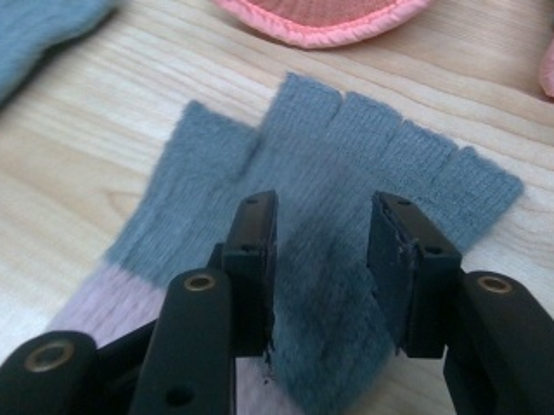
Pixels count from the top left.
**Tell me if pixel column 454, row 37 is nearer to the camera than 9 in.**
Yes.

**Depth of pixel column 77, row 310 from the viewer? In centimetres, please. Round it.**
The depth is 13 cm.

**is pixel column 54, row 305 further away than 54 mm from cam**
Yes.

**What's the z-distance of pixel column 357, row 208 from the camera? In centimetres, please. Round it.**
I'd say 11 cm.

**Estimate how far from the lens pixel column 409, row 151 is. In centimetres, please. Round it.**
12 cm or so.

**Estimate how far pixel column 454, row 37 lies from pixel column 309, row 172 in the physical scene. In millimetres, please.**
Around 104 mm, point to point.

